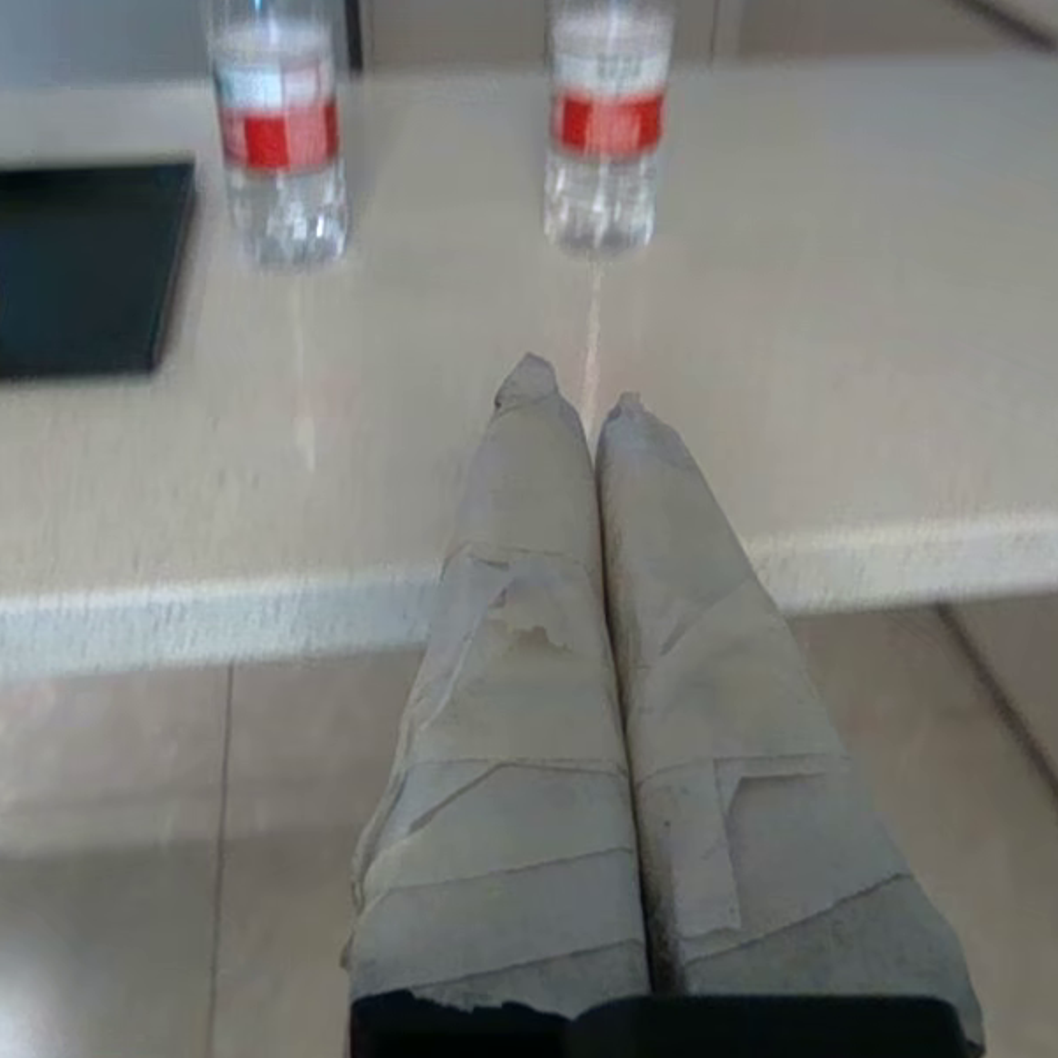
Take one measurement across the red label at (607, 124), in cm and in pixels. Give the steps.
Physical span ≈ 5.7 cm
Opposite edges: (553, 127), (660, 123)
Span in the image = √((660 - 553)² + (127 - 123)²) = 107 px
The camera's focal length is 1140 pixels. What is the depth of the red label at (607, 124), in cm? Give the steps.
Distance = focal length × physical span / span in the image = 1140 × 5.7 / 107 = 60.7 cm
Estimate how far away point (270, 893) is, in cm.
128.0
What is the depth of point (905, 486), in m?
0.481
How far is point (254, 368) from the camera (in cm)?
55.3
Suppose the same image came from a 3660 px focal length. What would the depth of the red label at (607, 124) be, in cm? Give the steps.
Distance = focal length × physical span / span in the image = 3660 × 5.7 / 107 = 195.0 cm
